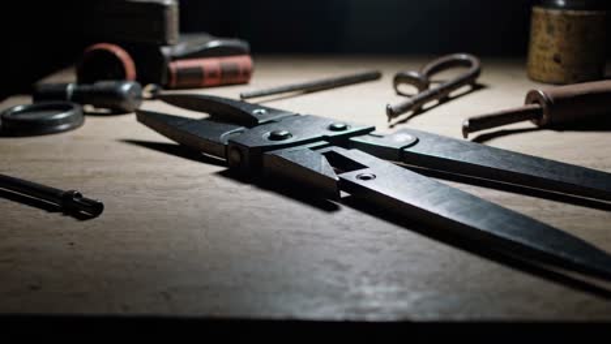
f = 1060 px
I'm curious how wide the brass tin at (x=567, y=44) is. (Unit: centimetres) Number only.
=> 7.5
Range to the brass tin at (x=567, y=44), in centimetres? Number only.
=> 97.0
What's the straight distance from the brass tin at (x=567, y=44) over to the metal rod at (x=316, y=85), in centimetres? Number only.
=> 23.1
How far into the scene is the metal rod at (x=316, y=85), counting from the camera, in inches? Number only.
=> 38.6
